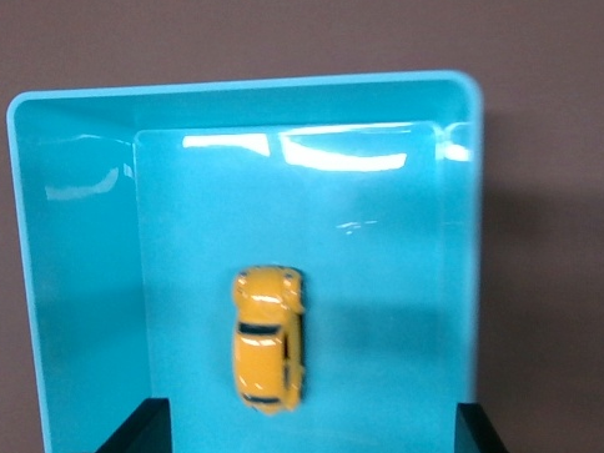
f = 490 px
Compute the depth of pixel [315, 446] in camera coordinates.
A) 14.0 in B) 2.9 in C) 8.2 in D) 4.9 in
A
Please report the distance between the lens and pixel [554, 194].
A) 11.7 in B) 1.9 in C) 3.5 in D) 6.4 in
A
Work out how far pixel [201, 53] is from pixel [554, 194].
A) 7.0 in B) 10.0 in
B
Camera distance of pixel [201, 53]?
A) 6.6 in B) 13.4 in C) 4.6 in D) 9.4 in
B
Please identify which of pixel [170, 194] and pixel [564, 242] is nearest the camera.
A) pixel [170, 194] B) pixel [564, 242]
B
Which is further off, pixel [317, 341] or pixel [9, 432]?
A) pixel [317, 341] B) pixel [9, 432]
B
